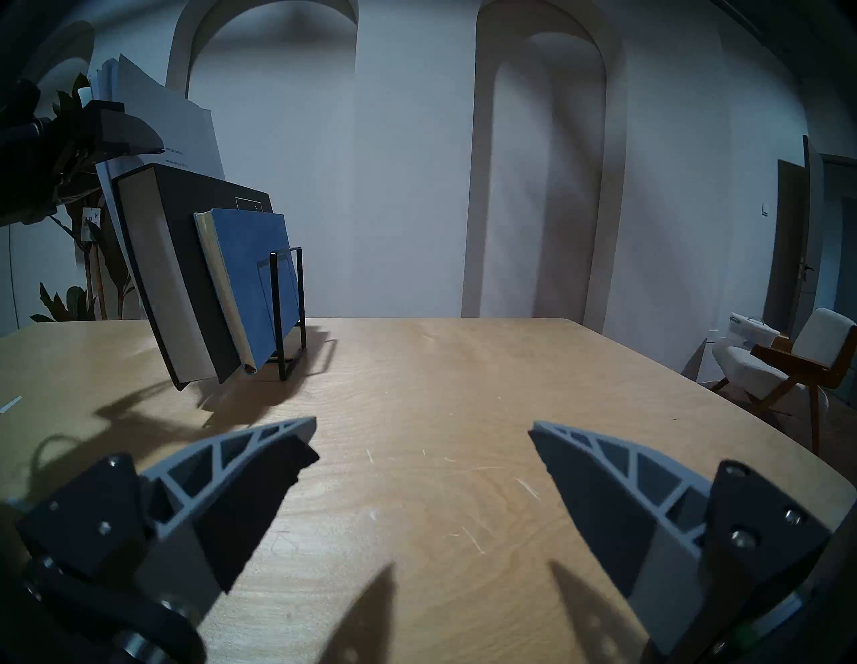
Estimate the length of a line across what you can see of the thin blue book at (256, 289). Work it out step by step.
Actual span ≈ 13.9 cm
Edges: (237, 209), (272, 352)
Apparent span = √((272 - 237)² + (352 - 209)²) = 147 px
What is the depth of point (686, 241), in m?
1.610
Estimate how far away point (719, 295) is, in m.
1.759
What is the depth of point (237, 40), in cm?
118.1
